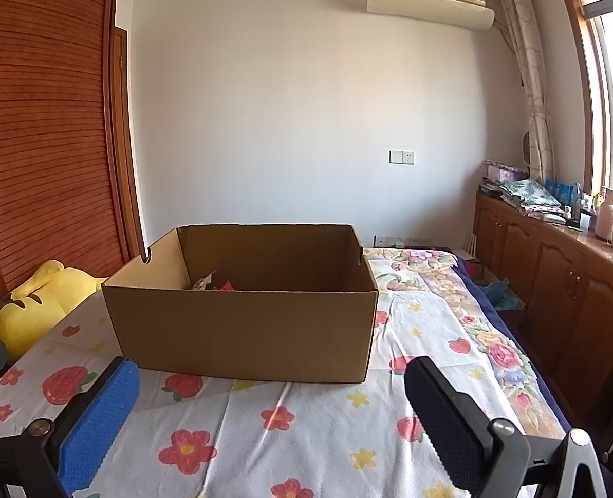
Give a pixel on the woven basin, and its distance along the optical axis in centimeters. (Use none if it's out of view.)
none

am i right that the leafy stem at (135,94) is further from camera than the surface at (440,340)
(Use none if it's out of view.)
none

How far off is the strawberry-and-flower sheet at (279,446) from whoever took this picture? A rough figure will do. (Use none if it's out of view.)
24 cm

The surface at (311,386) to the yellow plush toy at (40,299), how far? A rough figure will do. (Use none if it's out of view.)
69 cm

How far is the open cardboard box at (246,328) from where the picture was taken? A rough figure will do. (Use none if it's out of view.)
29 cm

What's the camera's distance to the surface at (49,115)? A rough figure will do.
68 cm

